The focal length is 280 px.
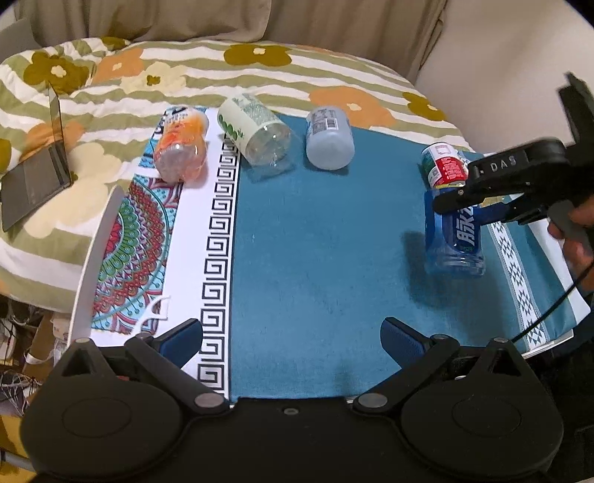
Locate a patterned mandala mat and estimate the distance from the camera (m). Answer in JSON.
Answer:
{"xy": [134, 242], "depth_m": 0.241}

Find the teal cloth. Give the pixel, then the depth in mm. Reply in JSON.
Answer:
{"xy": [316, 242], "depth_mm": 288}

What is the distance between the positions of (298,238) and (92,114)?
31.76 inches

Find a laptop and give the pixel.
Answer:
(37, 178)

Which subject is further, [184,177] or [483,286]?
[483,286]

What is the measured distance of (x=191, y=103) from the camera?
67.6cm

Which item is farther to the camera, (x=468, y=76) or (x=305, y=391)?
(x=468, y=76)

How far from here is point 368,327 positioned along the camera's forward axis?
0.829 feet

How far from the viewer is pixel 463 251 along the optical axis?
0.219 metres

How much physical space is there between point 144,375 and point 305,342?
17.6 cm

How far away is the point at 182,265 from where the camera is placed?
0.245 metres

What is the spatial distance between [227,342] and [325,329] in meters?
0.088

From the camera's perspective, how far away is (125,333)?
0.654 ft

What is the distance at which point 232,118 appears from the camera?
29.5 centimetres

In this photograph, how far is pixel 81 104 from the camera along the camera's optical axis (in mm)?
611

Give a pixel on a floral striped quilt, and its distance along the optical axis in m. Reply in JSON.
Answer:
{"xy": [260, 71], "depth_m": 0.800}

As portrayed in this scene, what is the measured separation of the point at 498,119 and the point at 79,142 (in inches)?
55.10

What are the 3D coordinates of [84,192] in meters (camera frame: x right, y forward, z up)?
(-0.445, 0.461, 0.141)

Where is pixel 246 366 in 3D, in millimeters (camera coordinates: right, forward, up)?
(-37, 214, -89)

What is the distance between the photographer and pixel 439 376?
74 millimetres

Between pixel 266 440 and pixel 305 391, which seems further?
pixel 305 391
